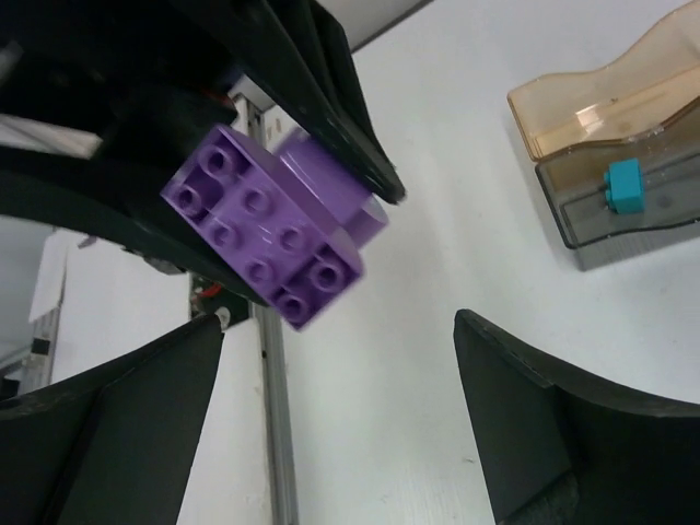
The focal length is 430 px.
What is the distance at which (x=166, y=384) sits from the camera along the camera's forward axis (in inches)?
4.19

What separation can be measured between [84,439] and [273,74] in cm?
10.6

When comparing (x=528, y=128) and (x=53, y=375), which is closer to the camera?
(x=528, y=128)

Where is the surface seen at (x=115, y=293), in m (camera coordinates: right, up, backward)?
(-0.408, -0.048, -0.740)

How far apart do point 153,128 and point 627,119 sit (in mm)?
390

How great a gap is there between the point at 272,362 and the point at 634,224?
386 millimetres

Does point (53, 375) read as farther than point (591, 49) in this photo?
Yes

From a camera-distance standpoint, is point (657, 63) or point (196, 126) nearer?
point (196, 126)

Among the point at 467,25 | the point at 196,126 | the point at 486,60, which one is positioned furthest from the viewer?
the point at 467,25

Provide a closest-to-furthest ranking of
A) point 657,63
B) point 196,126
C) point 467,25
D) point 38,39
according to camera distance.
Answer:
point 38,39, point 196,126, point 657,63, point 467,25

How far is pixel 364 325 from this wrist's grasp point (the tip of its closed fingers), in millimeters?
308

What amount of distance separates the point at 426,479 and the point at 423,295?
0.541ft

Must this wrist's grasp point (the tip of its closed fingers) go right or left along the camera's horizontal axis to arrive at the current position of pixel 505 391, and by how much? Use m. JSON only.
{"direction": "right", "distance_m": 0.041}

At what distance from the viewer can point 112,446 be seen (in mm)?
82

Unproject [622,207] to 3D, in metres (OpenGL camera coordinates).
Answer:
(0.216, 0.047, -0.341)

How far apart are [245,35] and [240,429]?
0.460 metres

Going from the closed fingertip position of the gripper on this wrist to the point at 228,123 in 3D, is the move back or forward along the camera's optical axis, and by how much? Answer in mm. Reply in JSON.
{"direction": "forward", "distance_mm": 44}

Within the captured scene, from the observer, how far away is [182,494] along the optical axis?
115 mm

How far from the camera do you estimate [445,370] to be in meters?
0.391

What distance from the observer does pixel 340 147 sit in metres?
0.143

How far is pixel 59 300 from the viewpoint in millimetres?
842

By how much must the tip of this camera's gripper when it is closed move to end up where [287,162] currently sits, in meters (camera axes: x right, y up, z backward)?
(-0.017, 0.055, -0.001)

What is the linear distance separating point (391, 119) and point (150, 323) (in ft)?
1.516

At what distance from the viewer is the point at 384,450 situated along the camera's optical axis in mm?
397

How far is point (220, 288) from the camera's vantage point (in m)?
0.575

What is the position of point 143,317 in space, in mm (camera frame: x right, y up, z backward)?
(-324, -81, -670)

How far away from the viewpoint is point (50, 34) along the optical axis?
0.119 metres
